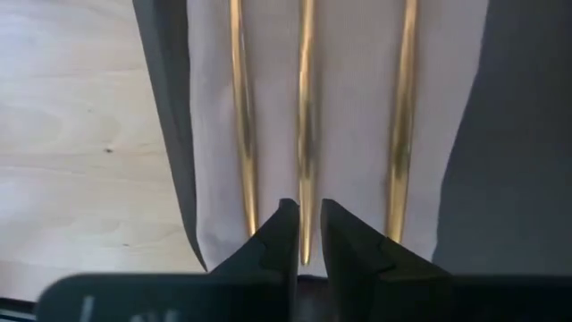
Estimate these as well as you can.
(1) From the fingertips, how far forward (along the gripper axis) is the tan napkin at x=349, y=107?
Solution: Roughly 0.029 metres
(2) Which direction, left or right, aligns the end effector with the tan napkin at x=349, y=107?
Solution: Right
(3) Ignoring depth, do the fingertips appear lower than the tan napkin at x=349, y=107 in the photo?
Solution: Yes
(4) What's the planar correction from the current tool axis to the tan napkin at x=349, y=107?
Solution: Right: 0.017 metres, up: 0.034 metres
